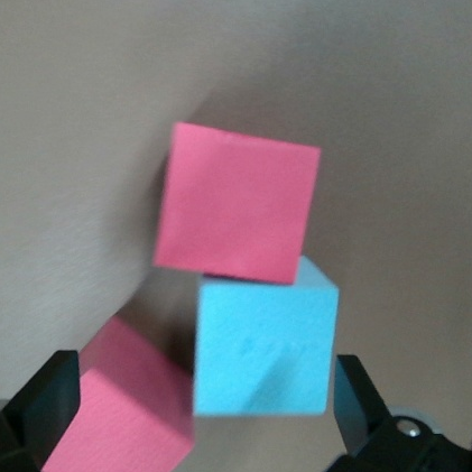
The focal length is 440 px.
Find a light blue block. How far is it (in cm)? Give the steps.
Position in the image: (265, 334)
Edges: (197, 335), (333, 335)
Apparent size = 333 - 197 = 136 px
Physical size ≈ 5.8 cm
Distance from the camera = focal length * physical size / apparent size = 440 * 5.8 / 136 = 18.8 cm
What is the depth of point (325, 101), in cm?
23.4
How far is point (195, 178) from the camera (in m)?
0.173
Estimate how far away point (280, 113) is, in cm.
23.3
